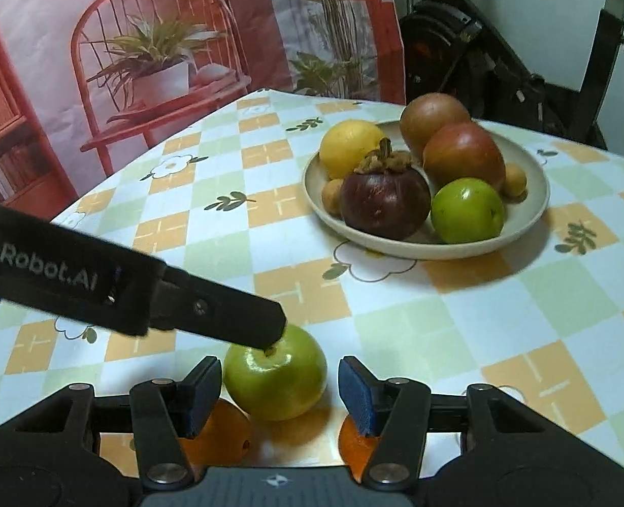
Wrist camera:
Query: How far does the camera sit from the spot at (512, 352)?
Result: Looks like 17.6 centimetres.
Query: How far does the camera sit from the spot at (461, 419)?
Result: Looks like 8.3 centimetres.
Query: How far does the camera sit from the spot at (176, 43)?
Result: Looks like 75.7 centimetres.
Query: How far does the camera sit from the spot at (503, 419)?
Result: Looks like 7.4 centimetres.
